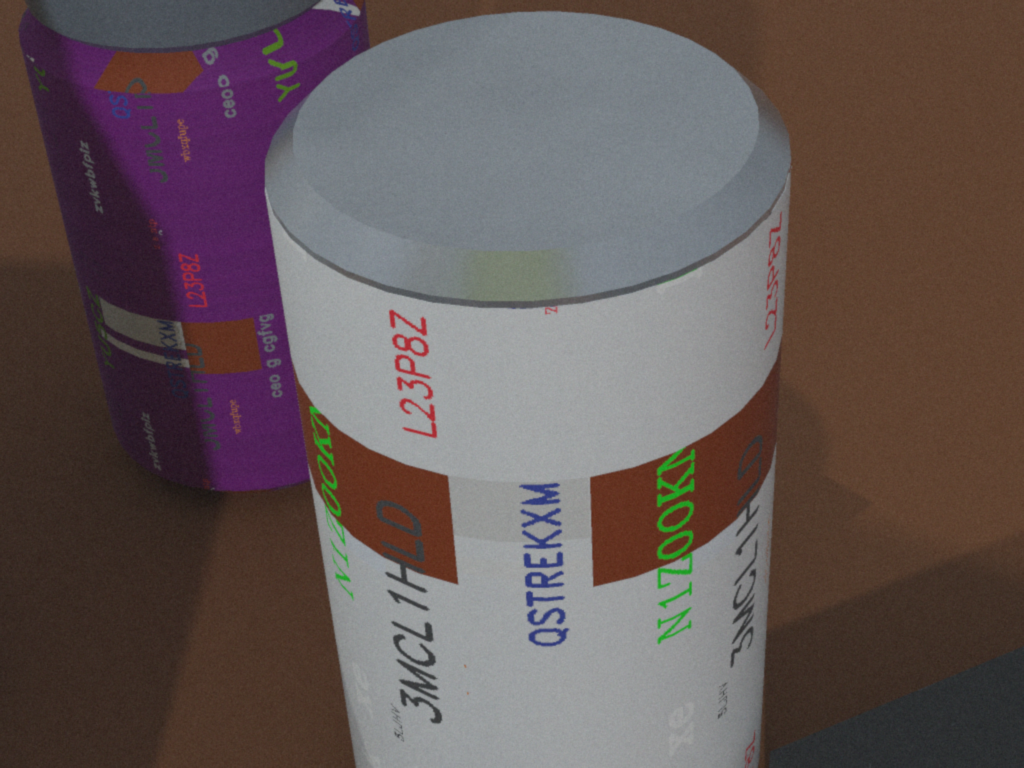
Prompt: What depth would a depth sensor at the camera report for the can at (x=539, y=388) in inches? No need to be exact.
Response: 8in

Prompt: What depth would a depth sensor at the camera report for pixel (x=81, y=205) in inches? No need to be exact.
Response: 13in

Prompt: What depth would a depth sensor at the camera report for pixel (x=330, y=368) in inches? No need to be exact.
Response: 9in

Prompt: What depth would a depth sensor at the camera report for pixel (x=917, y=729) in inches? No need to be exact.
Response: 11in

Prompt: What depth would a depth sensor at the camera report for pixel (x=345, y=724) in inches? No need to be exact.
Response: 12in

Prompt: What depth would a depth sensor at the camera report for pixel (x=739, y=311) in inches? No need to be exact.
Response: 9in

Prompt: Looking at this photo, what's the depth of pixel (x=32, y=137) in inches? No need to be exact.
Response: 19in

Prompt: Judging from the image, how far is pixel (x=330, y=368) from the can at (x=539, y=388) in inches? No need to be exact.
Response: 1in

